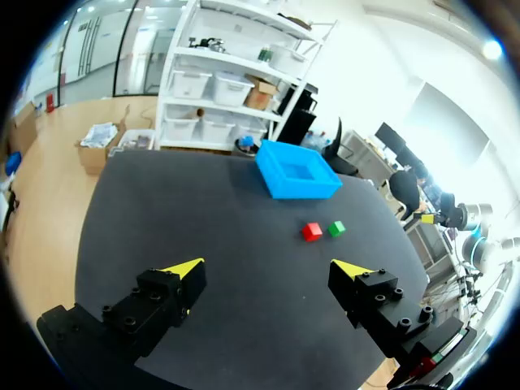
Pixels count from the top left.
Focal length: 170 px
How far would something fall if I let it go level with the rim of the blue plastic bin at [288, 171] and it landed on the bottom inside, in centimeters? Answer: about 7 centimeters
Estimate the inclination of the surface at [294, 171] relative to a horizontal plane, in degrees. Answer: about 2°
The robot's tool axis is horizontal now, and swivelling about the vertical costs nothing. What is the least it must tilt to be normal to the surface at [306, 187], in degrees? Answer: about 2°
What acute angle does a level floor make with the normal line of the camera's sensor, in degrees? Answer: about 41°
